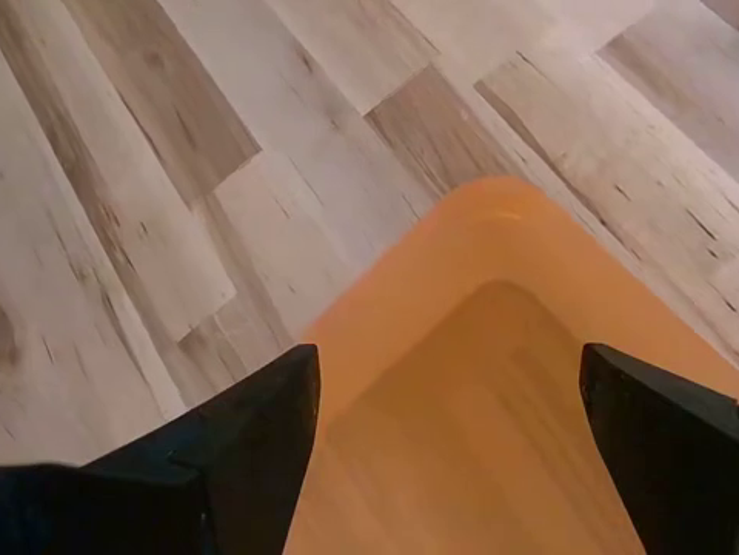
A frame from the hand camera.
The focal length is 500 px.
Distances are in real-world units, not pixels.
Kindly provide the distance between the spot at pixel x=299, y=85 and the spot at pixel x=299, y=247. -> Around 7.9cm.
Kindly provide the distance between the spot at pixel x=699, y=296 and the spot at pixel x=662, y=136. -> Around 6.3cm.
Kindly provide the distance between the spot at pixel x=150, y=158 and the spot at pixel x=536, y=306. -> Around 19.3cm.
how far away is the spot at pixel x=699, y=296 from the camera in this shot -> Roughly 16.8cm from the viewpoint.
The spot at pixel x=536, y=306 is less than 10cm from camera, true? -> No.
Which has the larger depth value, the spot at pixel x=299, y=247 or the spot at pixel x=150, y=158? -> That would be the spot at pixel x=150, y=158.
